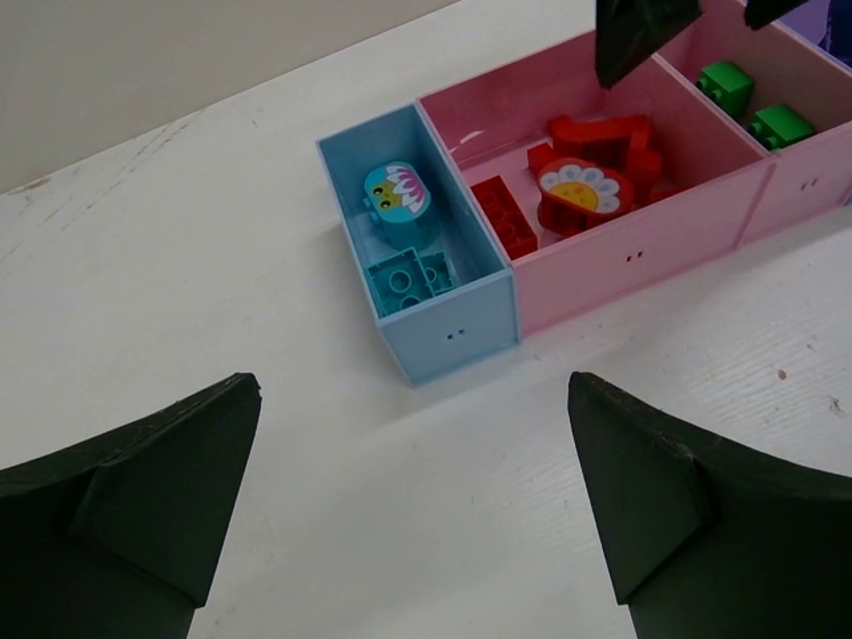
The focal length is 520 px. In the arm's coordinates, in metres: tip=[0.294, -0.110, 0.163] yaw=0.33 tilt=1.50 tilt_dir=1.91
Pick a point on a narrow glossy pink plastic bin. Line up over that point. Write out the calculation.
Narrow glossy pink plastic bin: at (493, 116)
Where the gripper would land: (480, 522)
Gap right in the picture ≈ 0.034 m
Gap up in the picture ≈ 0.273 m
Picture right, in the arm's axes = (cos(yaw), sin(yaw)) = (cos(0.33), sin(0.33)) = (0.946, 0.324)
Picture up, in the arm's axes = (-sin(yaw), cos(yaw)) = (-0.324, 0.946)
Move = gap right × picture right + gap up × picture up = 0.034 × (0.946, 0.324) + 0.273 × (-0.324, 0.946) = (-0.056, 0.269) m
Target = tip + move = (0.294, -0.110) + (-0.056, 0.269) = (0.238, 0.159) m
Length of the move = √((-0.056)² + 0.269²) = 0.275 m
Lined up before the move (within 0.02 m)? 0.275 ≥ 0.02, so no
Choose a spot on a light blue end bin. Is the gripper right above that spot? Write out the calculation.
Light blue end bin: at (447, 332)
Where the gripper would land: (480, 522)
Gap right in the picture ≈ -0.005 m
Gap up in the picture ≈ 0.090 m
Picture right, in the arm's axes = (cos(yaw), sin(yaw)) = (cos(0.33), sin(0.33)) = (0.946, 0.324)
Picture up, in the arm's axes = (-sin(yaw), cos(yaw)) = (-0.324, 0.946)
Move = gap right × picture right + gap up × picture up = -0.005 × (0.946, 0.324) + 0.090 × (-0.324, 0.946) = (-0.034, 0.084) m
Target = tip + move = (0.294, -0.110) + (-0.034, 0.084) = (0.260, -0.026) m
Length of the move = √((-0.034)² + 0.084²) = 0.091 m
Lined up (within 0.02 m)? 0.091 ≥ 0.02, so no
